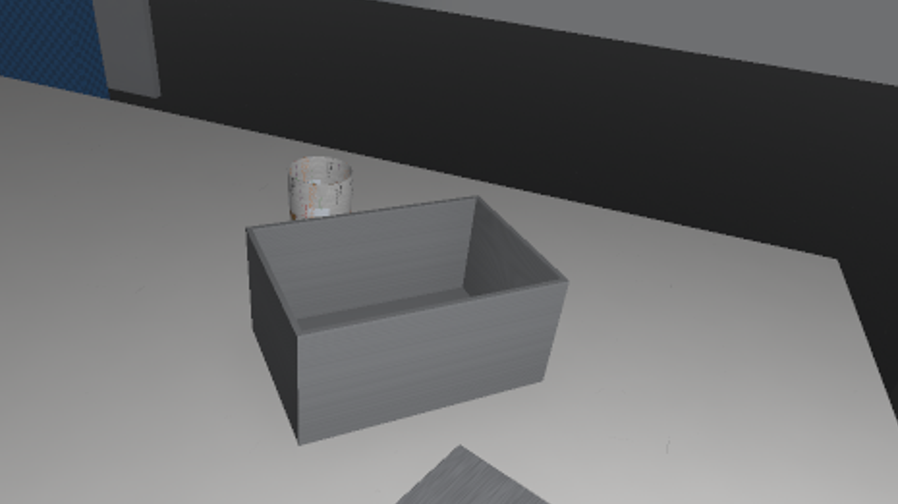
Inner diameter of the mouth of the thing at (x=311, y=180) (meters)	0.061
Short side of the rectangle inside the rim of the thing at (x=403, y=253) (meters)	0.127
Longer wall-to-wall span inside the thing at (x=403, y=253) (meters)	0.190
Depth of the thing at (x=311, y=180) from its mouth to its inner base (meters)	0.066
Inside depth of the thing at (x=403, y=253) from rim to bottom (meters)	0.092
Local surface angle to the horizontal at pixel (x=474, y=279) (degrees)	90
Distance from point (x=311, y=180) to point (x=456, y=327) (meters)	0.299
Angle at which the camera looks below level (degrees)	31
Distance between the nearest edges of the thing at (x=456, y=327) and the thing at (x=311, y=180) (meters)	0.101
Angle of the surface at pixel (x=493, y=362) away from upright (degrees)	0
